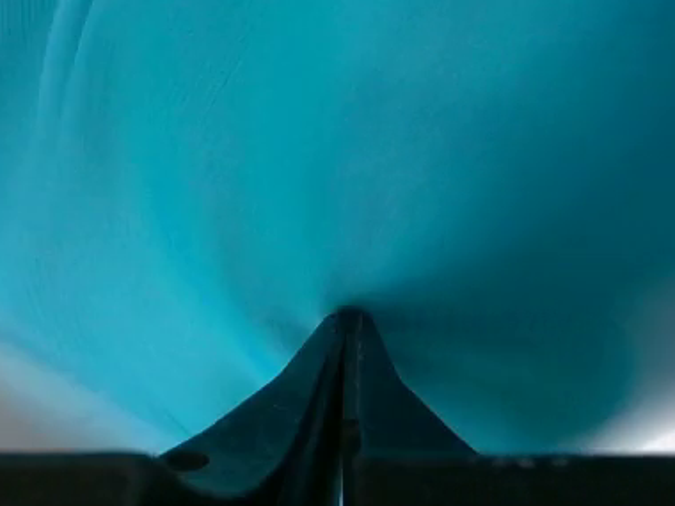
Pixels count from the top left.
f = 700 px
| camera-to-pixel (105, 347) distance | 20.9 cm |
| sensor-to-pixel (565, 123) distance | 11.2 cm |
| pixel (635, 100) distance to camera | 10.5 cm |
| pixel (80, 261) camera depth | 18.4 cm |
